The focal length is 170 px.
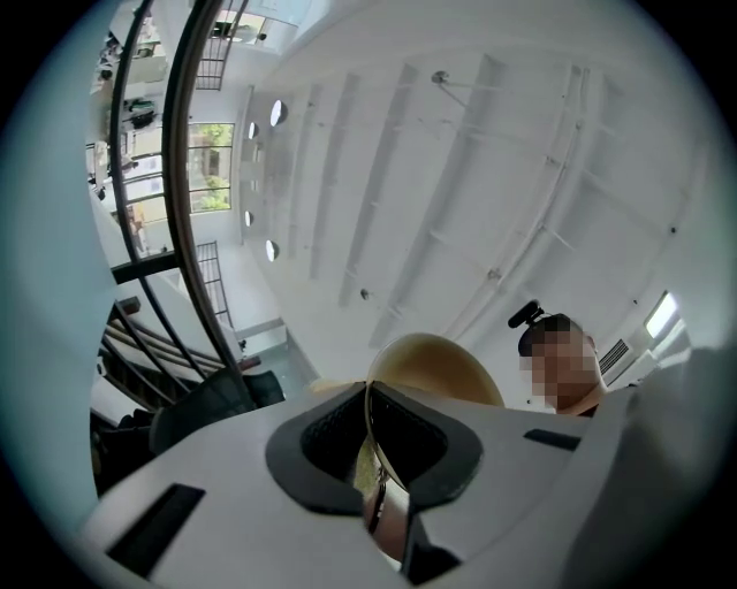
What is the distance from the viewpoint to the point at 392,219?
9.631 ft

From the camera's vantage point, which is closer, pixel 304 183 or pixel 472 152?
pixel 472 152

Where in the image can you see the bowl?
(443, 366)

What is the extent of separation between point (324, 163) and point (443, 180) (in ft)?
9.489

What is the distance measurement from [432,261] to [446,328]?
3.465 feet

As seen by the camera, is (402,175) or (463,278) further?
(402,175)

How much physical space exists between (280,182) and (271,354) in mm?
5275

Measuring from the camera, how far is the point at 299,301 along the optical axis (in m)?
4.582

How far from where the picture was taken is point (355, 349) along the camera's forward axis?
4014mm

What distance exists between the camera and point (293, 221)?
4784 millimetres

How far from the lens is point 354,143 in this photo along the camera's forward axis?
292.9 centimetres

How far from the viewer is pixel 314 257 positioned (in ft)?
15.378

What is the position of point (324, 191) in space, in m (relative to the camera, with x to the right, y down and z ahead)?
(-0.980, -2.494, 3.761)

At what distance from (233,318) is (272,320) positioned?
1.007 metres

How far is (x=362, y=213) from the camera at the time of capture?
3255 millimetres

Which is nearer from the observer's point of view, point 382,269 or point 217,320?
point 217,320

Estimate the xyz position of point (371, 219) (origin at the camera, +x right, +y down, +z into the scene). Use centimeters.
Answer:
(12.6, -151.2, 328.5)

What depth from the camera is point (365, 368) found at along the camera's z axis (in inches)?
146.14
